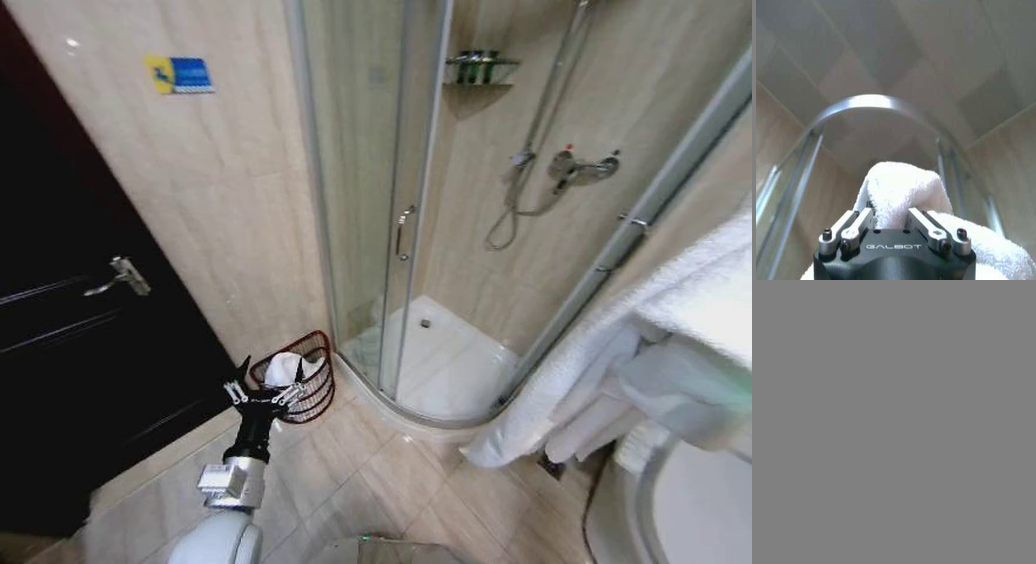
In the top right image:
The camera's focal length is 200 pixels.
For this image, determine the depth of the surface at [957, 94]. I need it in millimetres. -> 1252 mm.
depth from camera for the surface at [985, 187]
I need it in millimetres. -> 1100 mm.
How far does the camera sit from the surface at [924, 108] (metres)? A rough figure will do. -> 1.32 m.
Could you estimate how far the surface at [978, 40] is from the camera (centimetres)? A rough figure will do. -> 110 cm.
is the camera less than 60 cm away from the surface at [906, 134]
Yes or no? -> No.
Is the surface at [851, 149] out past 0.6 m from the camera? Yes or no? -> Yes.
